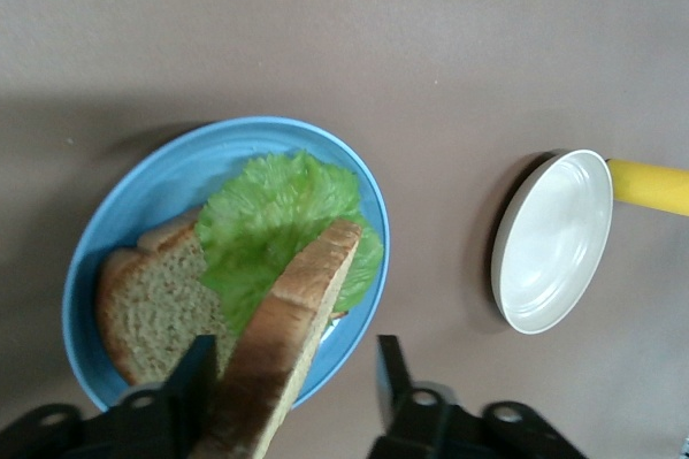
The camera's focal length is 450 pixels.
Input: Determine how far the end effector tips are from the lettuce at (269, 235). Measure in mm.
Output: 97
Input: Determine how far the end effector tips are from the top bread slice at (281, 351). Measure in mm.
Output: 29
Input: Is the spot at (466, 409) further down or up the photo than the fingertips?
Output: down
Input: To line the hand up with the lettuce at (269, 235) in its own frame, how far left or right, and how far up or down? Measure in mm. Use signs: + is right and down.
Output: [-21, -28]
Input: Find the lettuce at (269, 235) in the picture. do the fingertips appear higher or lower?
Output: lower
